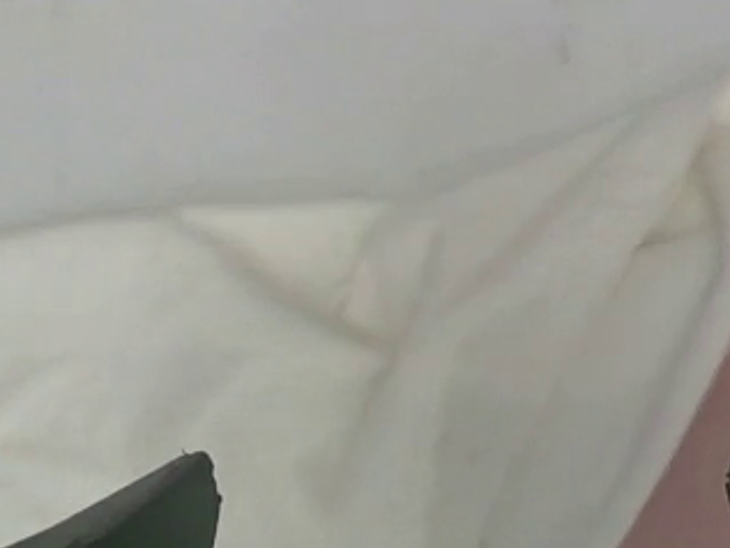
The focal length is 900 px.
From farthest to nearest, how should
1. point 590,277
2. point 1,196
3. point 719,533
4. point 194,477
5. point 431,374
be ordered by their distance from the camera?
point 1,196 → point 431,374 → point 590,277 → point 719,533 → point 194,477

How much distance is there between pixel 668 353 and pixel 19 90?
0.294m

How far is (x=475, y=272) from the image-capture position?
0.362 metres

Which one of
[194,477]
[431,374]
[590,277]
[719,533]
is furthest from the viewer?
[431,374]

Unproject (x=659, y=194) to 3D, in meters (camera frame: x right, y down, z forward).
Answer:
(0.119, -0.032, 0.355)

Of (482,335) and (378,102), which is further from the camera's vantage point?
(378,102)

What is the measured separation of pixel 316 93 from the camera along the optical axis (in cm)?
38.8

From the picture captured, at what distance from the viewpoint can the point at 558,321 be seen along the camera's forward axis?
12.12 inches

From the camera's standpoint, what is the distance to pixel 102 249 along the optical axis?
1.289ft

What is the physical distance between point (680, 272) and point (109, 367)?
0.232 metres

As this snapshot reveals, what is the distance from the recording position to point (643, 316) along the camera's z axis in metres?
0.302

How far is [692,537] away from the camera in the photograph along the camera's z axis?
0.925 feet

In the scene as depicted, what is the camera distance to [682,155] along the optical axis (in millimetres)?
356

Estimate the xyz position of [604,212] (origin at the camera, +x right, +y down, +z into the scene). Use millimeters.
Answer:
(97, -25, 357)

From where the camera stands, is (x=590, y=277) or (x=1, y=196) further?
(x=1, y=196)

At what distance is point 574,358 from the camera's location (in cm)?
30.3

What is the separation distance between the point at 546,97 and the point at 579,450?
5.97 inches

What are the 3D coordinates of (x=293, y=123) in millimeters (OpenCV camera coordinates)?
(-28, -62, 388)

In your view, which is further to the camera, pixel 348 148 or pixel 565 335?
pixel 348 148

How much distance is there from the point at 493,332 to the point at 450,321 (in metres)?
0.016

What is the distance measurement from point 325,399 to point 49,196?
0.481 ft

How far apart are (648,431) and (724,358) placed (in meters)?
0.036

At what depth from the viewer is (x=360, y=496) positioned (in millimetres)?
355
